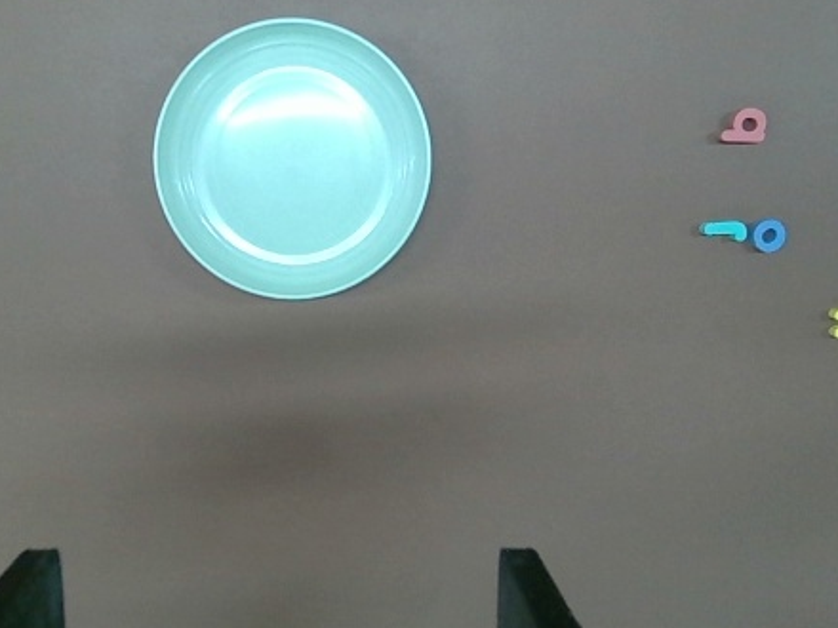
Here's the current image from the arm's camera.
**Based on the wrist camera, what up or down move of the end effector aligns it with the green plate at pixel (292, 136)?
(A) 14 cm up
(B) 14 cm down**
(A) 14 cm up

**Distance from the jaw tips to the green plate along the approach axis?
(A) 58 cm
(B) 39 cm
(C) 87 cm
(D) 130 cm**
(B) 39 cm

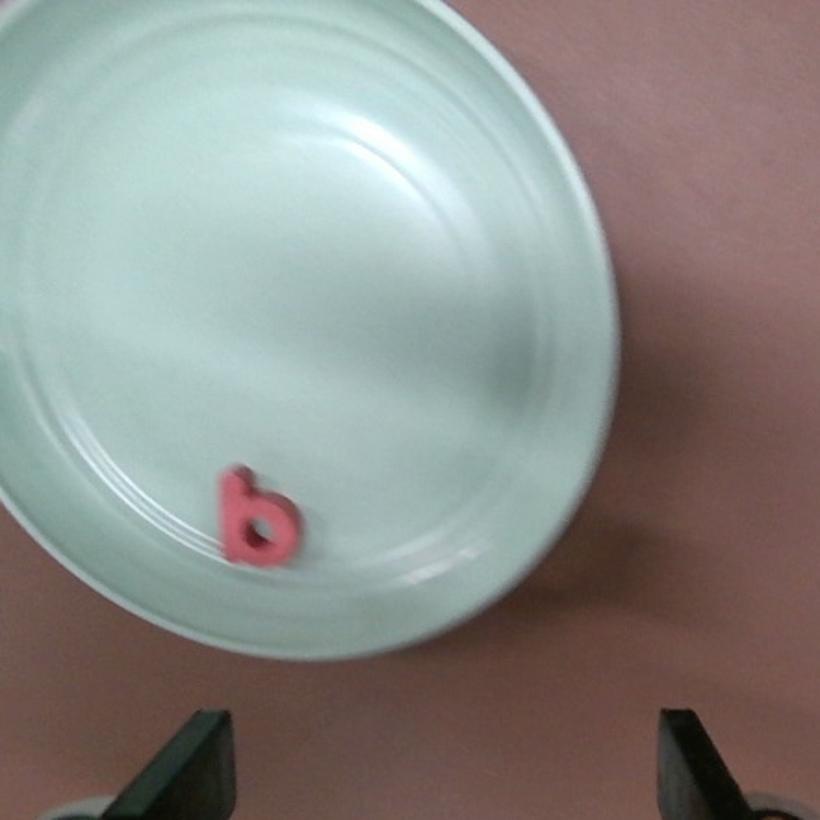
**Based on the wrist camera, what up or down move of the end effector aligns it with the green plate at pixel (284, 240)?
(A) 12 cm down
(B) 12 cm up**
(B) 12 cm up

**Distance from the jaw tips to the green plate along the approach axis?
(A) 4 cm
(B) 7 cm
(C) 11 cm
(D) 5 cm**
(D) 5 cm

